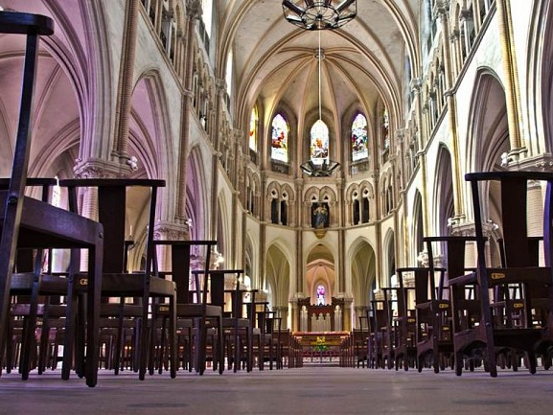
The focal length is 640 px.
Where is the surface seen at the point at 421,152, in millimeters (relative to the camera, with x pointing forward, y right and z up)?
(21364, 4869, 1840)

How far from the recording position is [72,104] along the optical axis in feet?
57.8

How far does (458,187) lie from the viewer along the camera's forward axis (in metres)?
15.8

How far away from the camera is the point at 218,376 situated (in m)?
5.06

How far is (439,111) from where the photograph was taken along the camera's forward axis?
18.8 meters

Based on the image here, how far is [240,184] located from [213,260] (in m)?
7.76

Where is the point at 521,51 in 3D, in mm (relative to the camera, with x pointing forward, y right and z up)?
(11172, 4361, 2781)

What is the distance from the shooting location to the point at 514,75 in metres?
11.5

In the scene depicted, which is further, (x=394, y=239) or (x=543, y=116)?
(x=394, y=239)

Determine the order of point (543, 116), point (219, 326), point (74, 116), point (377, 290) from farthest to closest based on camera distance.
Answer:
point (377, 290)
point (74, 116)
point (543, 116)
point (219, 326)

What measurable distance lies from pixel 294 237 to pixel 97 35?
2141cm

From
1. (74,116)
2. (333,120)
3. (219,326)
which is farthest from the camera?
(333,120)

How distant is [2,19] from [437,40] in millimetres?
17669

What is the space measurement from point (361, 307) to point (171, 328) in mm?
29201

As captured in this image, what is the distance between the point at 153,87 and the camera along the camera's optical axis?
14.8 metres

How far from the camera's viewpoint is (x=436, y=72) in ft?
62.3

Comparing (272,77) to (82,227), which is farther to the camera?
(272,77)

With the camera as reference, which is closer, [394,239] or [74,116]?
[74,116]

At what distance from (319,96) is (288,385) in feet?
92.0

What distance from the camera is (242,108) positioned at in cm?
2828

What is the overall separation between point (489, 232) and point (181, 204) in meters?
7.51

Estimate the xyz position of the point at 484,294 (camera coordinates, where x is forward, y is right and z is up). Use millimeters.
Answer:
(3934, 1297, -545)

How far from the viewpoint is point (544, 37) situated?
10460 millimetres
